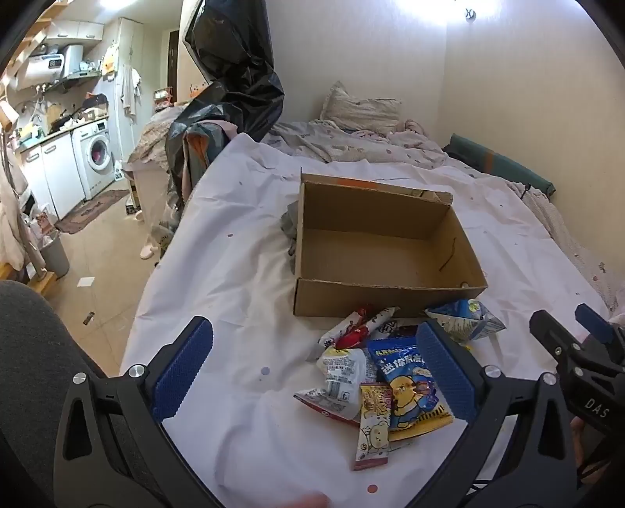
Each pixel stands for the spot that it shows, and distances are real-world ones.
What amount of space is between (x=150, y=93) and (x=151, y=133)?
2914 millimetres

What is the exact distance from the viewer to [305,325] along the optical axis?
1.025 ft

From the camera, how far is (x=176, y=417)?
182 mm

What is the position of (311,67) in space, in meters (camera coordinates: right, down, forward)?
(-0.014, -1.261, 1.312)

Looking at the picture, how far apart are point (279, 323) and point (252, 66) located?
107.2 cm

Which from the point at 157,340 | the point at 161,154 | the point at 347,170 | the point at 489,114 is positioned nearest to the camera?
the point at 157,340

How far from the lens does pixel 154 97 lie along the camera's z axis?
235.3cm

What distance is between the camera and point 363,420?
0.18 metres

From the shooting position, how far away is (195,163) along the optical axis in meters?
0.54

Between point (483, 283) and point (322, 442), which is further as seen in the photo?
point (483, 283)

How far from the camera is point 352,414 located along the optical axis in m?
0.20

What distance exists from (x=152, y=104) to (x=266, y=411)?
3873mm

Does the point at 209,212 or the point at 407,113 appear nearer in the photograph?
the point at 209,212

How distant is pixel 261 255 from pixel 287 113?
1432 millimetres

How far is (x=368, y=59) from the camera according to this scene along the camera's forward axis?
4.261 ft

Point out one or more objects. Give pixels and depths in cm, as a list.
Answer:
- white bed sheet (242,242): 43.2 cm

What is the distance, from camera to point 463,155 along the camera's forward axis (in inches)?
50.35

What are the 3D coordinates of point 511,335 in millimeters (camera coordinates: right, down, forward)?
(341, 146, 292)
